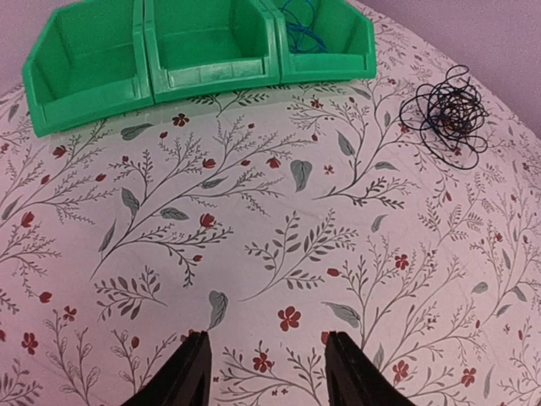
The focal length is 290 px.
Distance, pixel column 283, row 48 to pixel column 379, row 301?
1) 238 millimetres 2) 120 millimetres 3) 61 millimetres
1)

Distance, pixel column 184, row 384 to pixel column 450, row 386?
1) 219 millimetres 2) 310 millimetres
1)

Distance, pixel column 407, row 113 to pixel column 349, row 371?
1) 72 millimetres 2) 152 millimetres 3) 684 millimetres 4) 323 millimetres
4)

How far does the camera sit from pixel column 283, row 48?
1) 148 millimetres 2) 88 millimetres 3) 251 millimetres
3)

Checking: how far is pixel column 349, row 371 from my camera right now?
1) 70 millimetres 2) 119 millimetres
1)

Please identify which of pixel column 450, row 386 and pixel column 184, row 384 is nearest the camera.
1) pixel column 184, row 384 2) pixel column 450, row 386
1)

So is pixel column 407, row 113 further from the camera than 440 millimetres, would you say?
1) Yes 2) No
2)

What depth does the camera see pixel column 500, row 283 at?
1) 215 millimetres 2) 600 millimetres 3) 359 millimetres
1)

